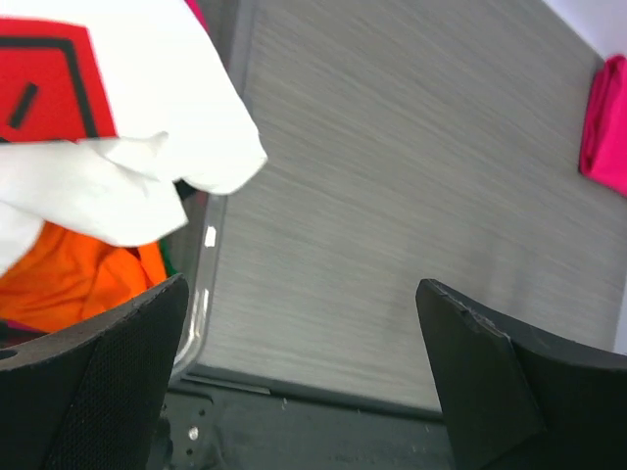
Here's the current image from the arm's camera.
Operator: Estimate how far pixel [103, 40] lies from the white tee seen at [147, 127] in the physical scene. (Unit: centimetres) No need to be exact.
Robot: Roughly 6 cm in a straight line.
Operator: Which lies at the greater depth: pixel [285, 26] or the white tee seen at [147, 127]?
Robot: Pixel [285, 26] lies farther out.
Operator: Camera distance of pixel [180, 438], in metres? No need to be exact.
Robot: Roughly 0.39 m.
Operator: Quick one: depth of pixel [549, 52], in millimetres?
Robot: Its depth is about 655 mm.
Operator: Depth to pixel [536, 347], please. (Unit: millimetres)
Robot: Depth: 79 mm.
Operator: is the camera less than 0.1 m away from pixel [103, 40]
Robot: no
